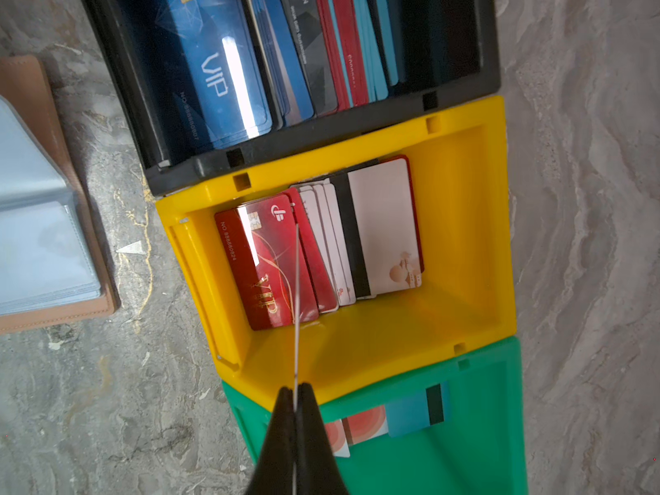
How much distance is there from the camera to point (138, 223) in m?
0.18

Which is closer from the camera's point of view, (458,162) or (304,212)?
(458,162)

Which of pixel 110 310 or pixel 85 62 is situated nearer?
pixel 85 62

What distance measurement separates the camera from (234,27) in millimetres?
147

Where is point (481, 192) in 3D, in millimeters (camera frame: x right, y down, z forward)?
(76, -27, 153)

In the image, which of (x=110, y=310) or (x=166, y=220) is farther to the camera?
(x=110, y=310)

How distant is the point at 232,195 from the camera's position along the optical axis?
0.12 m

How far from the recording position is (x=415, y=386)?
0.16 meters

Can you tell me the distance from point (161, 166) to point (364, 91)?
12.7 cm

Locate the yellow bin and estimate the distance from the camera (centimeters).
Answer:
[463, 215], 16.9 centimeters

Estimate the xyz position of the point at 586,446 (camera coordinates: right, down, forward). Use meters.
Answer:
(0.267, 0.195, 0.333)

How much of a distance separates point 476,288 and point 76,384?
11.80 inches

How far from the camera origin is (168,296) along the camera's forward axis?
0.655 feet

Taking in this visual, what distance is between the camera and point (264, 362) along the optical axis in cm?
17.7

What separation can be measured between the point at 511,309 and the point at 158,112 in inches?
8.61

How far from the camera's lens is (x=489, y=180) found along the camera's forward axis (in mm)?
147

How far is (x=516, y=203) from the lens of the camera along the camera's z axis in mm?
248

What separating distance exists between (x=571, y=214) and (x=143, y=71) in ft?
1.09
